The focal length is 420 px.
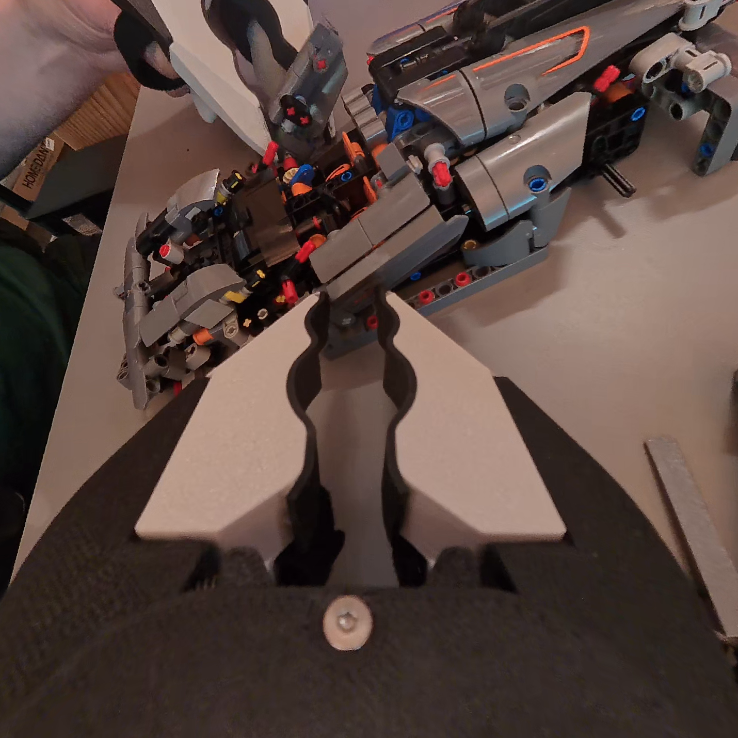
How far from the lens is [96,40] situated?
0.765 ft

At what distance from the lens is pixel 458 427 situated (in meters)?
0.08

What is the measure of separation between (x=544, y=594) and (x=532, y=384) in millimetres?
103

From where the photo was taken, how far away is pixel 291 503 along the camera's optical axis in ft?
0.23

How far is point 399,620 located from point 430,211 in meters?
0.12

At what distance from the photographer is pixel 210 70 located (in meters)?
0.18

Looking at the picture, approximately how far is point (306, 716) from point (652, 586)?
48 mm

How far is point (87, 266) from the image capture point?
13.68 inches

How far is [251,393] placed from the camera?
89 millimetres

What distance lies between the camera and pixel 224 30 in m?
0.23

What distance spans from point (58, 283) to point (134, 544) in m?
0.34

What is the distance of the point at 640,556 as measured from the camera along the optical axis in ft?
0.21

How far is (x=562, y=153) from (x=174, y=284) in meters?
0.17

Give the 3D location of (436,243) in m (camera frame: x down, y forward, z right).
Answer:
(-0.045, 0.142, 0.023)

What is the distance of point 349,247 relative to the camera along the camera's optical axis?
14.5 cm

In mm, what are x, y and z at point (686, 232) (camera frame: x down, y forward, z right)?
(-50, 150, 114)

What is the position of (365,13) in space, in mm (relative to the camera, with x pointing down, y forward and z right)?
(-249, 268, -2)

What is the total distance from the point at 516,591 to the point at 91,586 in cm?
5.8
